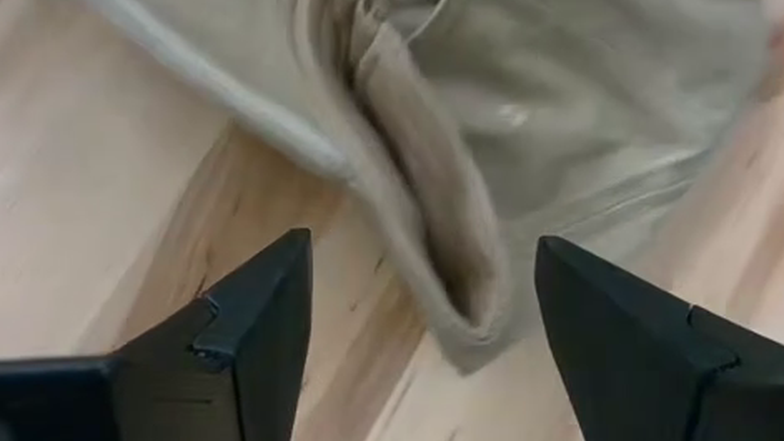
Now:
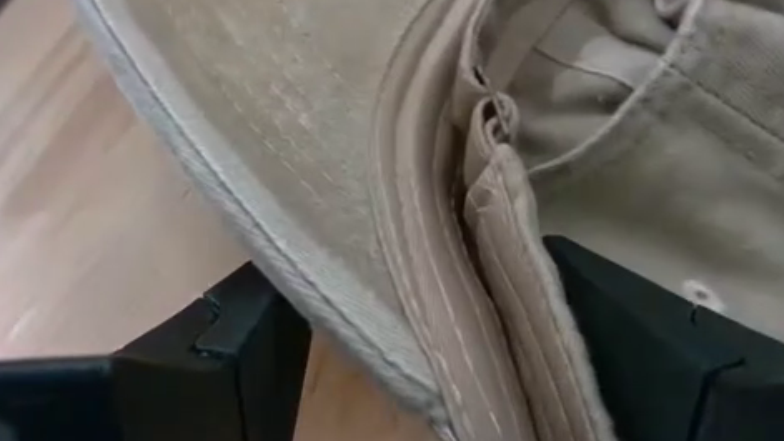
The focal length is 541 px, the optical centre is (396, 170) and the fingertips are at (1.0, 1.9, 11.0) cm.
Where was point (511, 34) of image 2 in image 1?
out of view
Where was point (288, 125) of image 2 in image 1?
[221, 29]
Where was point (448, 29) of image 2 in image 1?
out of view
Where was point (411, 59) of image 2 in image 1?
out of view
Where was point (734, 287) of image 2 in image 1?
[530, 106]
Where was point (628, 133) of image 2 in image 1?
[451, 13]
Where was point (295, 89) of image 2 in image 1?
[219, 4]
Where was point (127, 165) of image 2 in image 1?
[73, 54]
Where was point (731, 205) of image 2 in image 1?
[520, 52]
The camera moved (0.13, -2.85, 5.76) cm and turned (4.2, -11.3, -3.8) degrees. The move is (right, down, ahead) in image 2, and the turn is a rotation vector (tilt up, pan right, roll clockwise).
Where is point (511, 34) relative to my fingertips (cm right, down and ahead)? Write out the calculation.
Match in image 1: out of view, so can't triangulate
Depth by eye ≈ 12.5 cm
Right of the camera = (x − centre x) × depth / focal length = (511 − 396) × 12.5 / 541 = 2.7 cm
Down from the camera = (y − centre y) × depth / focal length = (34 − 170) × 12.5 / 541 = -3.1 cm
From the fingertips = (right, down, depth) − fingertips = (2.7, -3.1, 12.5) − (1.0, 1.9, 11.0) = (1.7, -5.0, 1.5) cm
Between the fingers? no
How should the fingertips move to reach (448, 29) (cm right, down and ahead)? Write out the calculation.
Match in image 1: out of view, so can't triangulate
Depth by eye ≈ 11.8 cm
Right of the camera = (x − centre x) × depth / focal length = (448 − 396) × 11.8 / 541 = 1.1 cm
Down from the camera = (y − centre y) × depth / focal length = (29 − 170) × 11.8 / 541 = -3.1 cm
From the fingertips = (right, down, depth) − fingertips = (1.1, -3.1, 11.8) − (1.0, 1.9, 11.0) = (0.1, -5.0, 0.8) cm
Between the fingers? no
